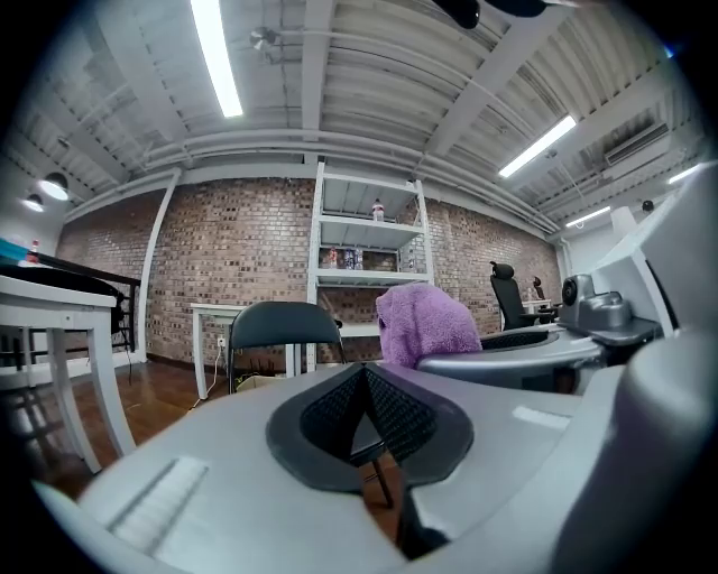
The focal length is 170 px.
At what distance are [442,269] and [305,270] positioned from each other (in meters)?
1.79

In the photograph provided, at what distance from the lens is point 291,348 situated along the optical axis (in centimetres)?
110.0

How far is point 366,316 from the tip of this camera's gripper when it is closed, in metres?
1.77

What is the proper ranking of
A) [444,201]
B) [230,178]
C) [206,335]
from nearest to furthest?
[206,335]
[230,178]
[444,201]

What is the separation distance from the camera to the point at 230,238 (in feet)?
5.35

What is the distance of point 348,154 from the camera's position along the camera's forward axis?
1.85 m

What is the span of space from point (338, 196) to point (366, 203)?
32.1 cm

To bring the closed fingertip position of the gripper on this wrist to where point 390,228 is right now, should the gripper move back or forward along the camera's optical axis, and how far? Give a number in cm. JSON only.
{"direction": "forward", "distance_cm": 124.7}

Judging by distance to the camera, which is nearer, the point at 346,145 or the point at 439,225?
the point at 346,145

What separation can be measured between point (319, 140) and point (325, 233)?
4.404 feet

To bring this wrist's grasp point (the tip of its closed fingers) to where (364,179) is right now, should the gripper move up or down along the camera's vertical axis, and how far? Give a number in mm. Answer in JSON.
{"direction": "up", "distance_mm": 978}

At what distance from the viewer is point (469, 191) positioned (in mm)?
2339

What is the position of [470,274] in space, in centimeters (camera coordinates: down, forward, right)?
(-14.2, 234.5, 169.8)

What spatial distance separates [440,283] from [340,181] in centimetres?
174.7

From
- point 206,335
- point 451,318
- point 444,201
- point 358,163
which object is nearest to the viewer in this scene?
point 451,318

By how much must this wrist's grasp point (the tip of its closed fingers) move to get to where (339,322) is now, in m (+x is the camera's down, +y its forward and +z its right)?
(0.236, 1.119, -0.163)

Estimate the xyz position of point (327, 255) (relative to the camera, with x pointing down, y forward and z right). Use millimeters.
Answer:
(-315, 1848, -370)

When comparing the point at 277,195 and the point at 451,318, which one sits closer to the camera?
the point at 451,318

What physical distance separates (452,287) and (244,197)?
9.819 feet

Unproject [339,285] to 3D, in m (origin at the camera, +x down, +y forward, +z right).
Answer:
(0.021, 1.822, -0.227)

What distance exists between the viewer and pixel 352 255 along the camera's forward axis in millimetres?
1371

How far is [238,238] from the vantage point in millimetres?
1655

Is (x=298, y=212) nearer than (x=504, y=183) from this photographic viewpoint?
Yes

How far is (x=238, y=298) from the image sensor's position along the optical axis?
157.1 centimetres

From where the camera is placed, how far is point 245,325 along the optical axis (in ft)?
1.81

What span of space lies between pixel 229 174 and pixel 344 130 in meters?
1.66

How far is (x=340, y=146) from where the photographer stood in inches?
67.09
